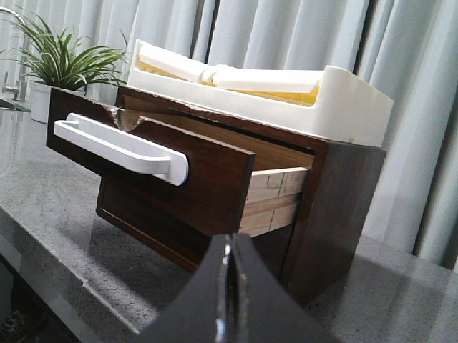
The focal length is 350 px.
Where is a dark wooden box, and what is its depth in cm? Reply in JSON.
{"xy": [309, 251], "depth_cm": 38.9}
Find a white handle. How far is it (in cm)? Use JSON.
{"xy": [142, 156], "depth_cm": 31.0}
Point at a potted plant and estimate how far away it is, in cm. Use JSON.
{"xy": [54, 60], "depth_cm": 118.1}
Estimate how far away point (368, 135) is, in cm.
48.0
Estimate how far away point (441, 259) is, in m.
0.736
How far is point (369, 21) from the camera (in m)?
0.859
